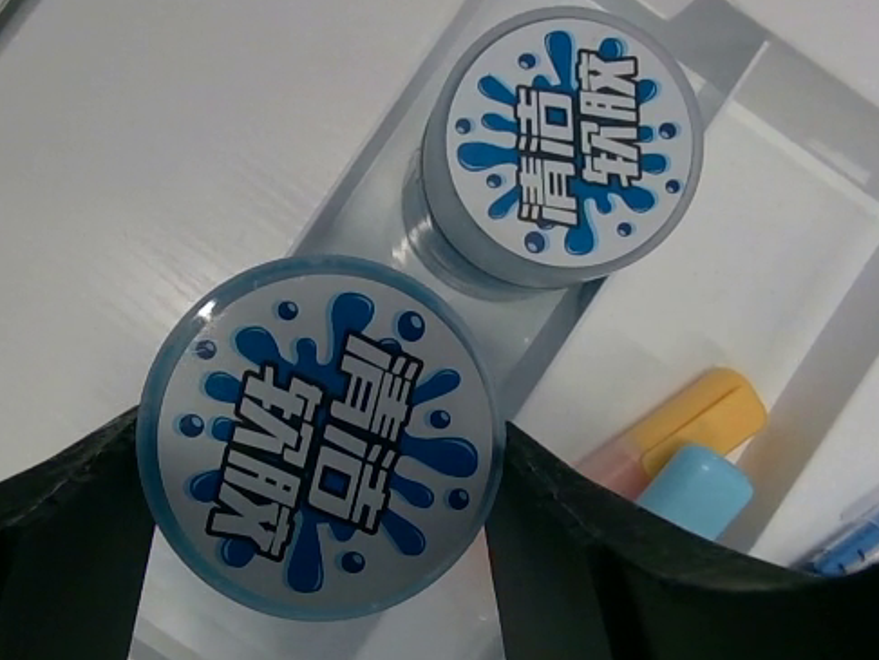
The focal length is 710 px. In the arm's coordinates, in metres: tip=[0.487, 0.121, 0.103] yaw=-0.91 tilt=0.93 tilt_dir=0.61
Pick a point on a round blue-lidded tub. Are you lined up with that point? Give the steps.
Round blue-lidded tub: pixel (321, 427)
Going straight down, the gripper lands at: (322, 431)
Offset right in the picture ≈ -0.001 m
Offset up in the picture ≈ 0.003 m
Picture right, in the arm's axes = (cos(yaw), sin(yaw)) = (cos(-0.91), sin(-0.91)) = (0.614, -0.790)
Picture up, in the arm's axes = (-sin(yaw), cos(yaw)) = (0.790, 0.614)
Move = offset right · picture right + offset up · picture up = -0.001 · (0.614, -0.790) + 0.003 · (0.790, 0.614) = (0.002, 0.003) m
New position = tip + move = (0.487, 0.121) + (0.002, 0.003) = (0.489, 0.124) m
Distance to move = √(0.002² + 0.003²) = 0.004 m
Lined up (within 0.02 m)? 0.004 < 0.02, so yes
